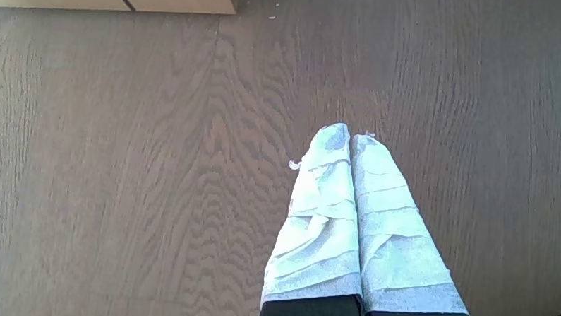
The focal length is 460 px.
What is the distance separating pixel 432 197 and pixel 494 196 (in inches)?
3.40

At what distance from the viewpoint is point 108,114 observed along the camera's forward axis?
0.695 meters

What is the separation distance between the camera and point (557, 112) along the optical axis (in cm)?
64.3

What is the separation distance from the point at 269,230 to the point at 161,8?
14.24 inches

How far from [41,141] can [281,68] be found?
37.1cm

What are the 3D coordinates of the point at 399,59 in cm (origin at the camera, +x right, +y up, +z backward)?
(17.7, 14.5, -67.7)

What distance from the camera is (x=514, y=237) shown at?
2.019 ft

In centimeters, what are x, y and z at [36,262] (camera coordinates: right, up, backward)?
(-34.5, -14.8, -66.6)

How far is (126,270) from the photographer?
651mm

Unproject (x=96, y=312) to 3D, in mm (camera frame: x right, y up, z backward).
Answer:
(-253, -214, -645)

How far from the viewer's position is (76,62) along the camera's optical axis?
715mm

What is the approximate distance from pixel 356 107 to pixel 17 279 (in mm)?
542

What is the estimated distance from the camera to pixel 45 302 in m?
0.655

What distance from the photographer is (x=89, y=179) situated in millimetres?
680

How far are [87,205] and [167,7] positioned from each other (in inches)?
12.18

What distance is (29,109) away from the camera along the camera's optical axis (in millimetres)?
708

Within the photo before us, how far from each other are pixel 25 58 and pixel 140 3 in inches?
7.99

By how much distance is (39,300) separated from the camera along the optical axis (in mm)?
656
